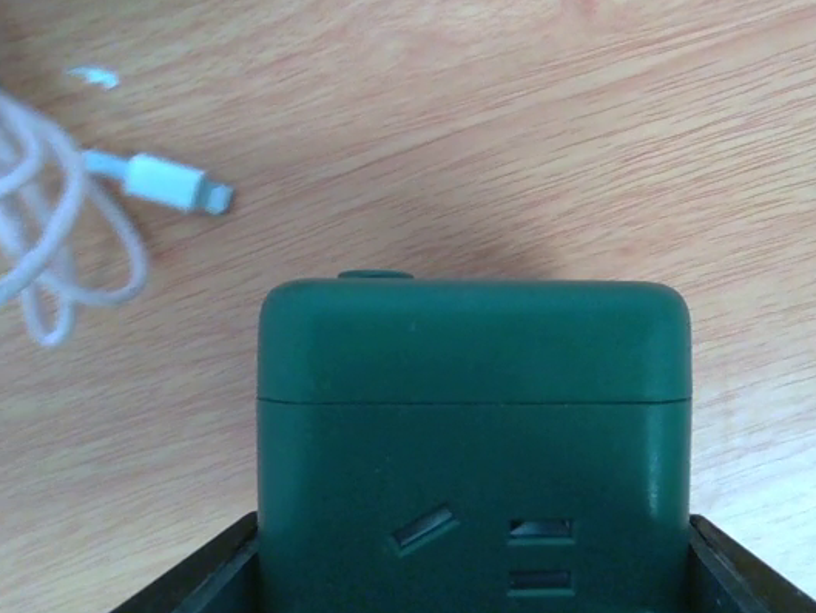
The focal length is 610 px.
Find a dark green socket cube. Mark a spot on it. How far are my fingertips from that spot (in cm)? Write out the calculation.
Where the fingertips would meet: pixel (475, 546), depth ~ 9.5 cm
Dark green socket cube: pixel (474, 443), depth ~ 7.4 cm
Ahead = object depth - fingertip depth = 7.4 - 9.5 = -2.1 cm
Right of the fingertips ~ 0.0 cm
Down from the fingertips ~ -2.0 cm
Straight-line distance = sqrt(ahead**2 + right**2 + down**2) = sqrt((-2.1)**2 + 0.0**2 + (-2.0)**2) = 2.9 cm
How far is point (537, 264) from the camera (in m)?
0.14
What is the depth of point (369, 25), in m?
0.13
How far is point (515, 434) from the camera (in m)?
0.07
